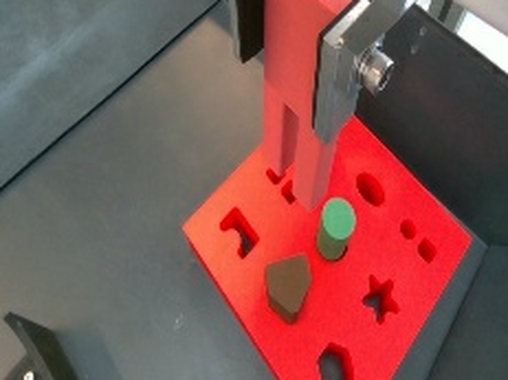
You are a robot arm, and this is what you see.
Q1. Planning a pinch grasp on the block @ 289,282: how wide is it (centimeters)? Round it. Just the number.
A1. 4

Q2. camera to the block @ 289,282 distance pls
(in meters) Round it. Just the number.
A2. 0.31

